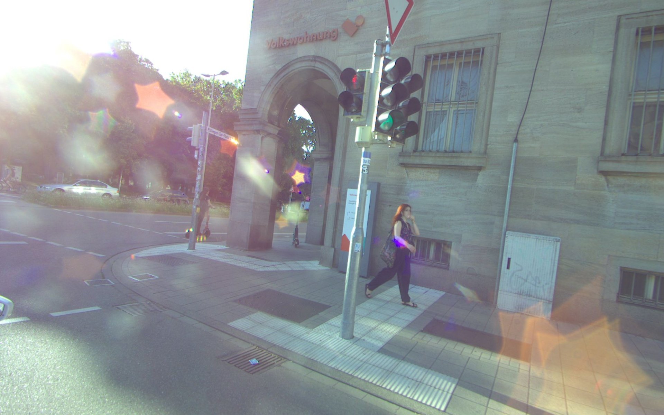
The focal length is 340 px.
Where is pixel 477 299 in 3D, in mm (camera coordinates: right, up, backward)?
(2660, -1470, -6307)

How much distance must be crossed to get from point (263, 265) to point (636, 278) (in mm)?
6652

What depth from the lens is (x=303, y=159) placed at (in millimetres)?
67580

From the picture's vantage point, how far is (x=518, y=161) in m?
6.06

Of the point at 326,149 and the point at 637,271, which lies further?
the point at 326,149

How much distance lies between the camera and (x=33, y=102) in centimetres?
2671

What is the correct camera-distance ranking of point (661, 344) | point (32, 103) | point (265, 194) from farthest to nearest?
point (32, 103), point (265, 194), point (661, 344)

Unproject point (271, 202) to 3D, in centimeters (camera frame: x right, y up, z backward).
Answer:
(-182, 41, -1004)

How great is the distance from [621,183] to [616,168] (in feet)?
0.84

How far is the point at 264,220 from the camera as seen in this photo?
9747mm

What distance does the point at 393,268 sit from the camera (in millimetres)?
5577

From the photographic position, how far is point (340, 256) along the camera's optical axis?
7810 mm

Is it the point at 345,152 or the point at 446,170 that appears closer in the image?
the point at 446,170

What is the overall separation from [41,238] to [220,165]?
34.0 metres

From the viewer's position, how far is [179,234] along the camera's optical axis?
40.7 ft

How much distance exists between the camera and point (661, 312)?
5.01 m

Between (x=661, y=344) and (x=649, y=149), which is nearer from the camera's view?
(x=661, y=344)

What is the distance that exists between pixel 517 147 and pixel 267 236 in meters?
6.69

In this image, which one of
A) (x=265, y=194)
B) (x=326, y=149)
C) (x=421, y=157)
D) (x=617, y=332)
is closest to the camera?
(x=617, y=332)

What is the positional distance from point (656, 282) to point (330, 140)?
9.77m

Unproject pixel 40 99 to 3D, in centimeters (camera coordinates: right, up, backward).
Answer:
(-2314, 892, -2691)

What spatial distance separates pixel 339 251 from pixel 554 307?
4201mm

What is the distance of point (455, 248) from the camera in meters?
6.56
